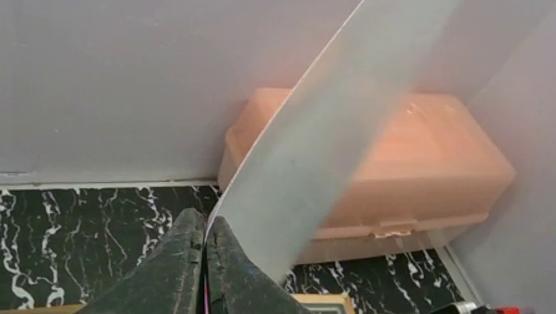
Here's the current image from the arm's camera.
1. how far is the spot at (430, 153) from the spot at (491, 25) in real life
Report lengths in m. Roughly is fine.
~0.24 m
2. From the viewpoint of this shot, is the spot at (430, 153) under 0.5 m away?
nope
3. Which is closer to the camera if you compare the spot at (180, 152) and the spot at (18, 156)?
the spot at (18, 156)
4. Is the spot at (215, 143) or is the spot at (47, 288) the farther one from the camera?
the spot at (215, 143)
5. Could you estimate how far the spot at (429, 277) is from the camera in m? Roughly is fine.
~0.97 m
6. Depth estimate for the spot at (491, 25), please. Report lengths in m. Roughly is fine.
~0.90 m
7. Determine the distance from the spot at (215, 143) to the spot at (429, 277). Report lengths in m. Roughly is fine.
~0.44 m
